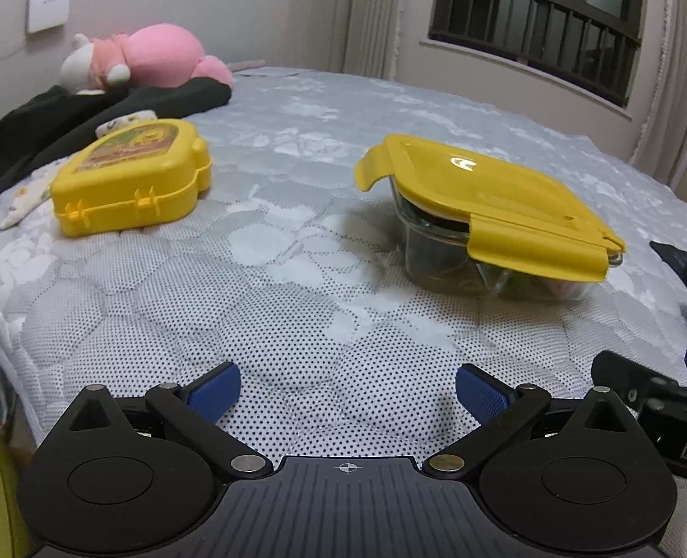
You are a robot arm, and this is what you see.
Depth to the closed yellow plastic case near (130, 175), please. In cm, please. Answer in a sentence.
The camera sees the closed yellow plastic case near (130, 175) at a depth of 22.1cm.
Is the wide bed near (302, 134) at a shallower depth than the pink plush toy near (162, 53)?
yes
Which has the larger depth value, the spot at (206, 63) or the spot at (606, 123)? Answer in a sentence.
Of the spot at (206, 63) and the spot at (606, 123), the one sitting further away is the spot at (606, 123).
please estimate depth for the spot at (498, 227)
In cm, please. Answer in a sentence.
Judging by eye, the spot at (498, 227) is 17.3cm from the camera.
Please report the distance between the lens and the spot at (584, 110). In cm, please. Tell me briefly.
The spot at (584, 110) appears at a camera distance of 150.9cm.
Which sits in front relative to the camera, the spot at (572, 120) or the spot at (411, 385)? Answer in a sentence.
Between the spot at (572, 120) and the spot at (411, 385), the one closer to the camera is the spot at (411, 385).
